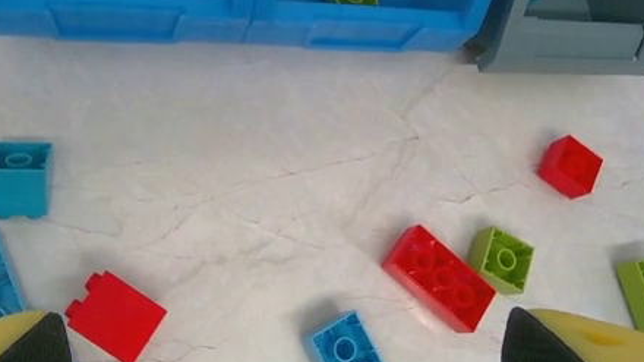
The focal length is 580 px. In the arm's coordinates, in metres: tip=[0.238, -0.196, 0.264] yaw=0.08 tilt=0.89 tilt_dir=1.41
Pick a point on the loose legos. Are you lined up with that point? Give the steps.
Loose legos: at (116, 317)
Spot straight below the gripper: (153, 358)
Error right in the picture ≈ -0.022 m
Error up in the picture ≈ 0.019 m
Picture right, in the arm's axes = (cos(yaw), sin(yaw)) = (cos(0.08), sin(0.08)) = (0.997, 0.080)
Picture up, in the arm's axes = (-sin(yaw), cos(yaw)) = (-0.080, 0.997)
Move = error right × picture right + error up × picture up = -0.022 × (0.997, 0.080) + 0.019 × (-0.080, 0.997) = (-0.023, 0.017) m
Target = tip + move = (0.238, -0.196) + (-0.023, 0.017) = (0.215, -0.179) m
Distance to move = √((-0.023)² + 0.017²) = 0.029 m
Lined up (within 0.02 m)? 0.029 ≥ 0.02, so no
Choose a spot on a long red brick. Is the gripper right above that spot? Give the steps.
Long red brick: at (439, 277)
Spot straight below the gripper: (153, 358)
Error right in the picture ≈ 0.166 m
Error up in the picture ≈ 0.046 m
Picture right, in the arm's axes = (cos(yaw), sin(yaw)) = (cos(0.08), sin(0.08)) = (0.997, 0.080)
Picture up, in the arm's axes = (-sin(yaw), cos(yaw)) = (-0.080, 0.997)
Move = error right × picture right + error up × picture up = 0.166 × (0.997, 0.080) + 0.046 × (-0.080, 0.997) = (0.162, 0.059) m
Target = tip + move = (0.238, -0.196) + (0.162, 0.059) = (0.400, -0.137) m
Distance to move = √(0.162² + 0.059²) = 0.172 m
Lined up (within 0.02 m)? 0.172 ≥ 0.02, so no
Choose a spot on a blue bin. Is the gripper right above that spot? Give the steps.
Blue bin: at (256, 30)
Spot straight below the gripper: (153, 358)
Error right in the picture ≈ 0.043 m
Error up in the picture ≈ 0.183 m
Picture right, in the arm's axes = (cos(yaw), sin(yaw)) = (cos(0.08), sin(0.08)) = (0.997, 0.080)
Picture up, in the arm's axes = (-sin(yaw), cos(yaw)) = (-0.080, 0.997)
Move = error right × picture right + error up × picture up = 0.043 × (0.997, 0.080) + 0.183 × (-0.080, 0.997) = (0.028, 0.186) m
Target = tip + move = (0.238, -0.196) + (0.028, 0.186) = (0.266, -0.010) m
Distance to move = √(0.028² + 0.186²) = 0.188 m
Lined up (within 0.02 m)? 0.188 ≥ 0.02, so no
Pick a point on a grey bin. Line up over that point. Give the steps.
Grey bin: at (575, 43)
Spot straight below the gripper: (153, 358)
Error right in the picture ≈ 0.266 m
Error up in the picture ≈ 0.201 m
Picture right, in the arm's axes = (cos(yaw), sin(yaw)) = (cos(0.08), sin(0.08)) = (0.997, 0.080)
Picture up, in the arm's axes = (-sin(yaw), cos(yaw)) = (-0.080, 0.997)
Move = error right × picture right + error up × picture up = 0.266 × (0.997, 0.080) + 0.201 × (-0.080, 0.997) = (0.249, 0.222) m
Target = tip + move = (0.238, -0.196) + (0.249, 0.222) = (0.487, 0.026) m
Distance to move = √(0.249² + 0.222²) = 0.334 m
Lined up before the move (within 0.02 m)? 0.334 ≥ 0.02, so no
